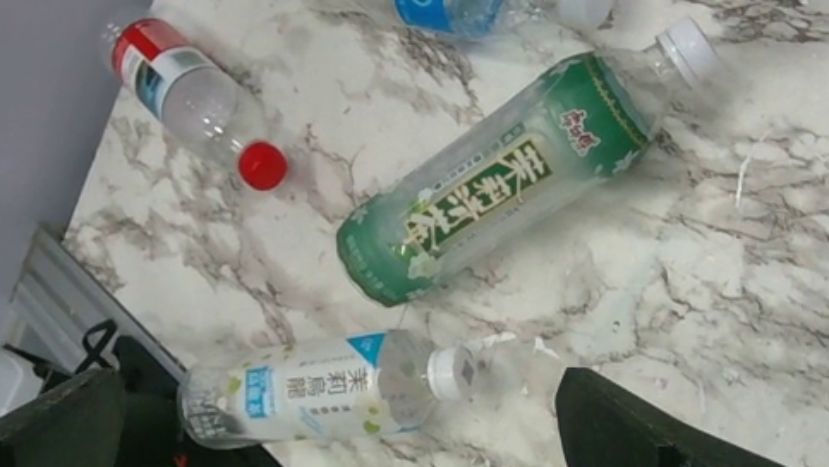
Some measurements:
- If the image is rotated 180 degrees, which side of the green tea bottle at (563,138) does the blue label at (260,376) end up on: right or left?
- right
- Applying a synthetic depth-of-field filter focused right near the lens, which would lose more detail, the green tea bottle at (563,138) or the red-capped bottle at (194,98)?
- the red-capped bottle
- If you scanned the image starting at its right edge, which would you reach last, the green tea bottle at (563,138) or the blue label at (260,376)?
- the blue label
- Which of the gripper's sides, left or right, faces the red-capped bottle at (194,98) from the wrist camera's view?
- left
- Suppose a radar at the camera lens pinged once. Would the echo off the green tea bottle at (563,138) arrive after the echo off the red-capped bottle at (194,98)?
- no
